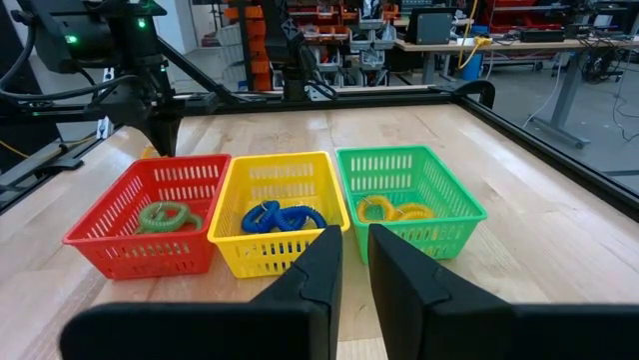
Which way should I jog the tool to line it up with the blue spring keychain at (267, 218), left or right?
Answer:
Confirmed: left.
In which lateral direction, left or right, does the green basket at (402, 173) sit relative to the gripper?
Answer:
Right, judging by the image.
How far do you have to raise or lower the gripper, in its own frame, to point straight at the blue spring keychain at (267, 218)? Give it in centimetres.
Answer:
The gripper should go 8.8 cm down.
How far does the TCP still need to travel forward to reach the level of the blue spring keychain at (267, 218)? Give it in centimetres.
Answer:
Roughly 18.7 cm.
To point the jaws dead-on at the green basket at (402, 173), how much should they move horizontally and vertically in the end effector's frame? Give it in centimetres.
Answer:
To center the green basket at (402, 173) on the tool axis, the gripper moves 8.5 cm right and 7.1 cm down.
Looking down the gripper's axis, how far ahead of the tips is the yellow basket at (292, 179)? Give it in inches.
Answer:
10.3 in in the pointing direction.
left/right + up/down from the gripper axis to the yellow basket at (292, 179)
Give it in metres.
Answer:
It's 0.047 m left and 0.074 m down in the gripper's frame.
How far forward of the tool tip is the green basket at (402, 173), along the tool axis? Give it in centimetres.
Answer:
Approximately 27.4 cm.
